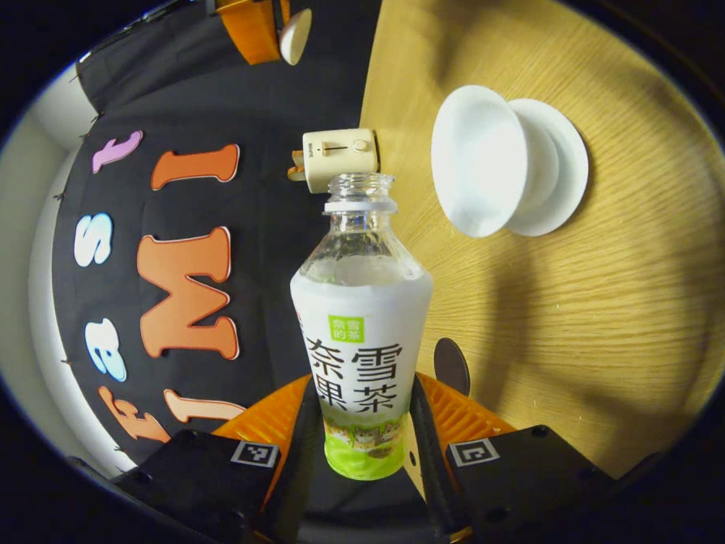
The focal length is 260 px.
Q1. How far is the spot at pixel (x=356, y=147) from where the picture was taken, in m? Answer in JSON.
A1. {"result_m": 0.489}

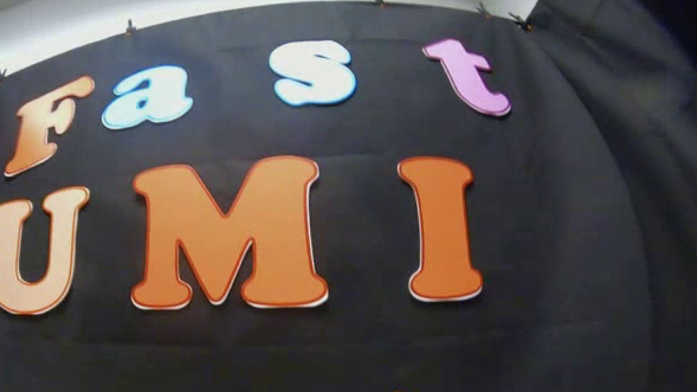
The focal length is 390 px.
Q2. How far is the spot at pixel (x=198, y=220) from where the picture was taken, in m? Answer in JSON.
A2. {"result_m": 0.679}

